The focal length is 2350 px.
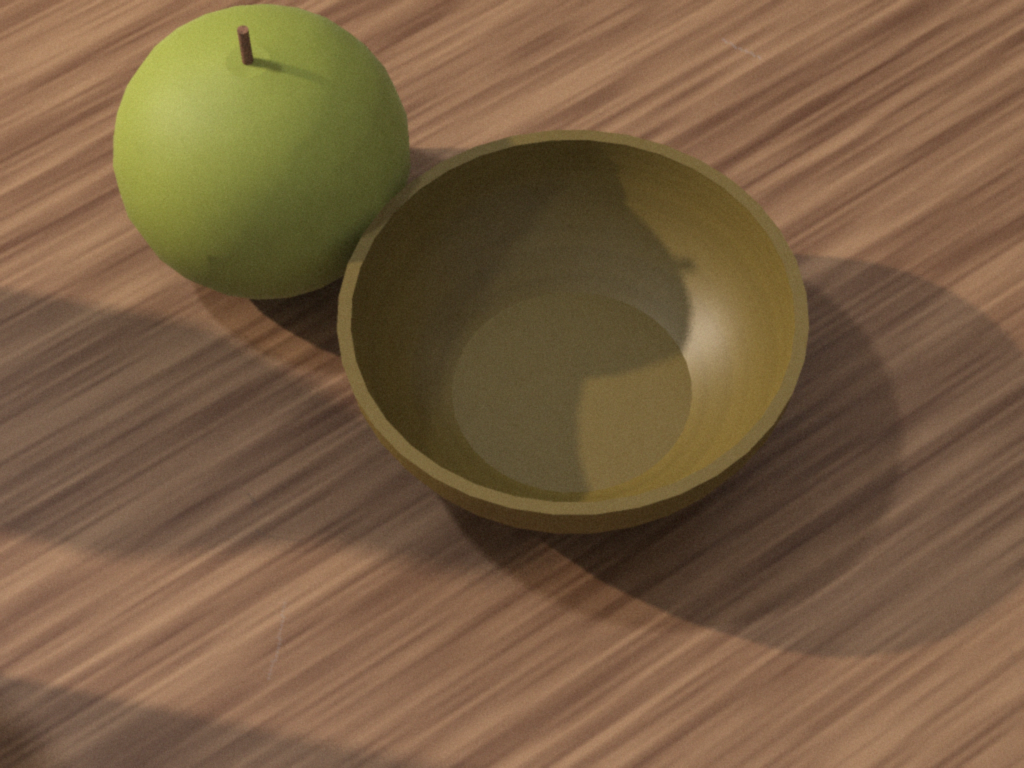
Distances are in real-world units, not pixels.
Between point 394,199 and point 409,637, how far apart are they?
0.099 metres

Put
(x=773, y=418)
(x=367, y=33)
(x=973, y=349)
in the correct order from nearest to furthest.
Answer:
(x=773, y=418)
(x=973, y=349)
(x=367, y=33)

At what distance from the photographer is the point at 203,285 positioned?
21.24 inches

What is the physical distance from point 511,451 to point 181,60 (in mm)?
114

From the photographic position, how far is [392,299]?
53.5cm

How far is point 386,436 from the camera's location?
495mm

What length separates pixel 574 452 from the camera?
52.9cm

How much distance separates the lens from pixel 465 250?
1.796 feet

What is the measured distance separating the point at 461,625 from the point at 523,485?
0.117ft

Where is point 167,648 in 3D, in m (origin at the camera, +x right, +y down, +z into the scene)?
(-0.074, 0.057, 0.507)

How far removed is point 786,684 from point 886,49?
18.3 centimetres

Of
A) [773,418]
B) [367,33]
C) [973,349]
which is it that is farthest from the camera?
[367,33]

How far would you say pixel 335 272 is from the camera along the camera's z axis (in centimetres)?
53.6

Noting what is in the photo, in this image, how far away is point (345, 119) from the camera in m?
0.517

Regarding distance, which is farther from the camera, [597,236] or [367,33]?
[367,33]

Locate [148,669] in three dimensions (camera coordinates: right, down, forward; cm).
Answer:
(-7.8, 6.1, 50.5)

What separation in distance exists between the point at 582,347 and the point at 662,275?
26mm

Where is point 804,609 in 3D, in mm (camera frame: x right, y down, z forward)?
(63, 49, 510)

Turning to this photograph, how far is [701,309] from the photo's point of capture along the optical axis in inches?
21.39

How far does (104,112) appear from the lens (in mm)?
591

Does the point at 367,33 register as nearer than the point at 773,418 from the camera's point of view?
No

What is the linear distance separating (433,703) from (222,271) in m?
0.108

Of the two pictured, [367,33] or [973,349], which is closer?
[973,349]
